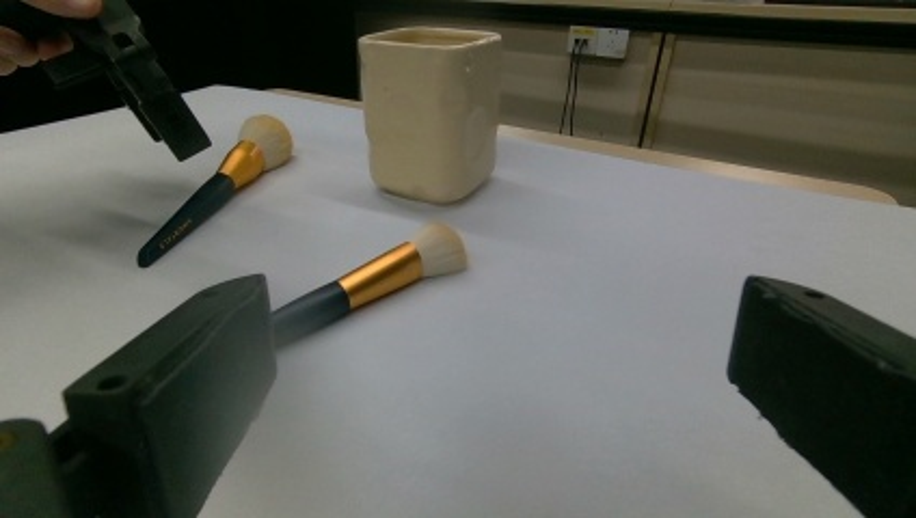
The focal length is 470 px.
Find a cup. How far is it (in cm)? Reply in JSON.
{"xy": [430, 67], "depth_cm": 28.6}
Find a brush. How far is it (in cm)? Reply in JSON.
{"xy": [262, 152], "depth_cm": 38.0}
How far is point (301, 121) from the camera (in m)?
0.518
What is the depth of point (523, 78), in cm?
152.7
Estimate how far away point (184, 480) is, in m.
0.062
